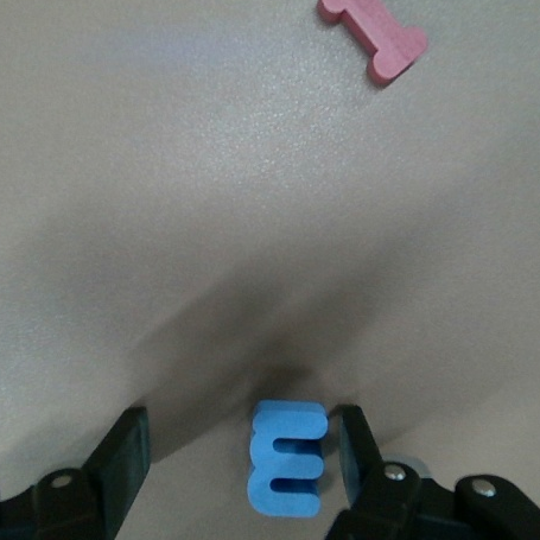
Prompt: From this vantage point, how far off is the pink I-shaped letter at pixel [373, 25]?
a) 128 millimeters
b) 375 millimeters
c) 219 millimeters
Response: a) 128 millimeters

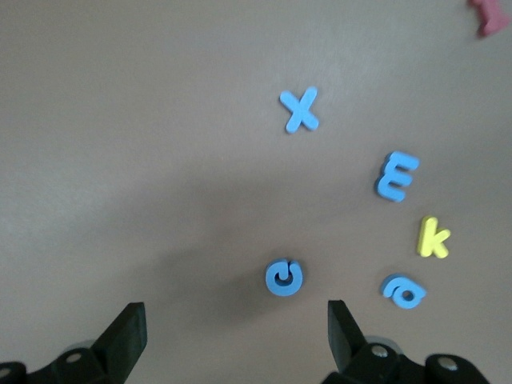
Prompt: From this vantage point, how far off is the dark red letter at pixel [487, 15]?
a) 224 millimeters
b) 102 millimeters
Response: a) 224 millimeters

